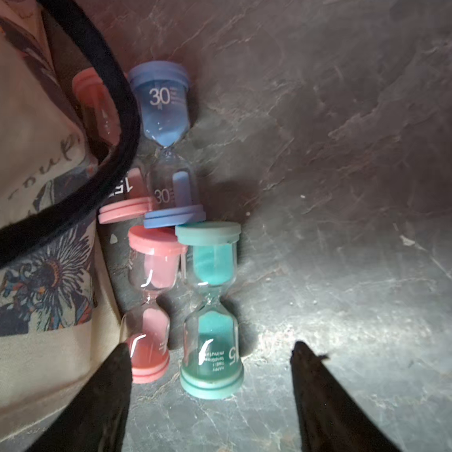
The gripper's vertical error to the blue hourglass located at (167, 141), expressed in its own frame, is 1.8 inches up.
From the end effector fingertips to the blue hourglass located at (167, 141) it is 5.3 inches.
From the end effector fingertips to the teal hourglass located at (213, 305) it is 3.5 inches.
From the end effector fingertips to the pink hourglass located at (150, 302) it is 4.8 inches.
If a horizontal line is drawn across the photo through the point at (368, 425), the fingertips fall above it.
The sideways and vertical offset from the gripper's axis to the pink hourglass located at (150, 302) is 1.8 inches to the left and 2.5 inches down.
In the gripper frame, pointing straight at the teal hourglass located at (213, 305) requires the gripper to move down.
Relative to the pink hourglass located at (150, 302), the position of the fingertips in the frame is lower.
